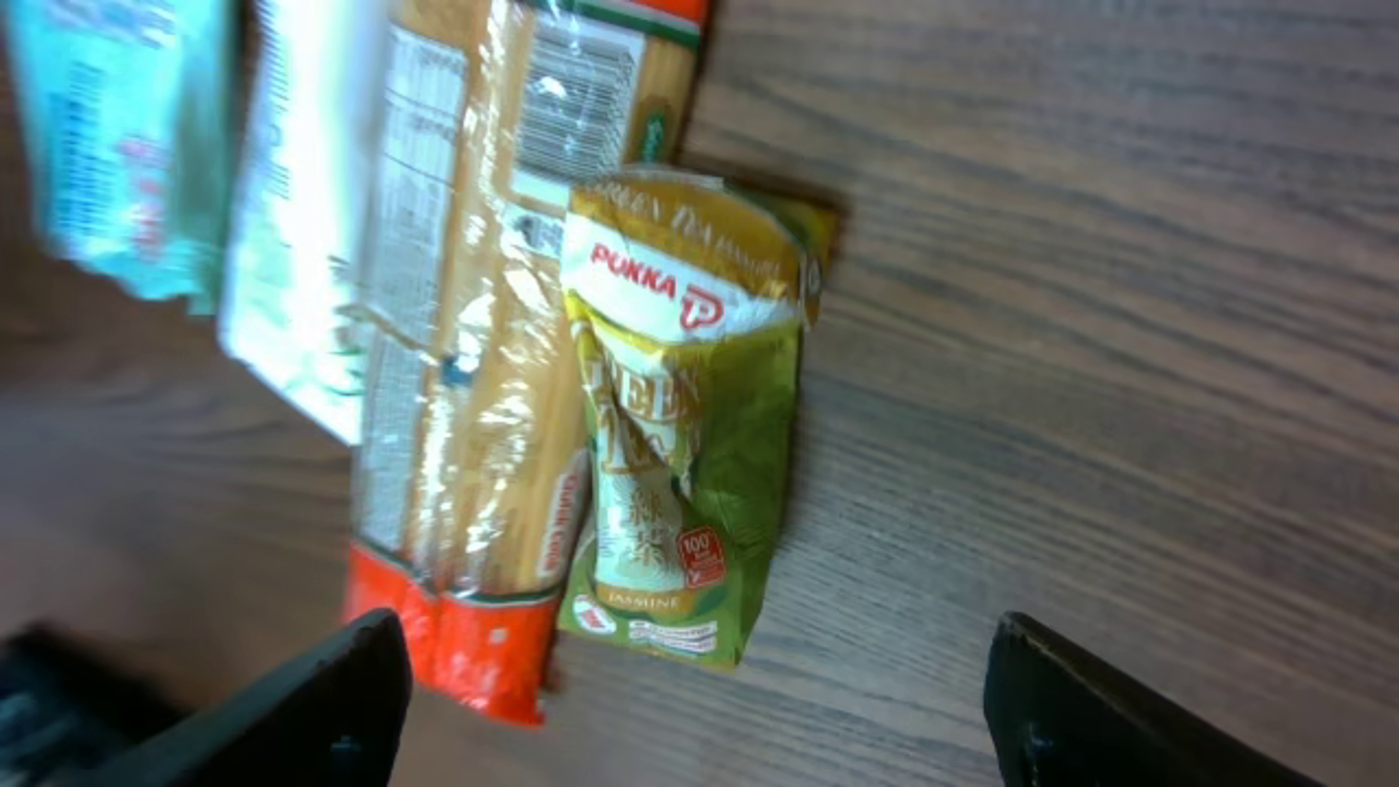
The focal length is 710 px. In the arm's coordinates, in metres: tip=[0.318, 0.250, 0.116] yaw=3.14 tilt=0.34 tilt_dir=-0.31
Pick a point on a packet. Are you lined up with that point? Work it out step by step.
Packet: at (696, 254)
Where the gripper would land: (833, 383)
Gap right in the image ≈ -0.022 m
Gap up in the image ≈ 0.043 m
Image right, in the arm's axes = (cos(yaw), sin(yaw)) = (cos(3.14), sin(3.14)) = (-1.000, 0.002)
Image up, in the arm's axes = (-sin(yaw), cos(yaw)) = (-0.002, -1.000)
Move = gap right · image right + gap up · image up = -0.022 · (-1.000, 0.002) + 0.043 · (-0.002, -1.000) = (0.022, -0.043) m
Target = tip + move = (0.318, 0.250) + (0.022, -0.043) = (0.340, 0.207) m
Distance to move = √(0.022² + (-0.043)²) = 0.048 m
Lined up (within 0.02 m)? 0.048 ≥ 0.02, so no
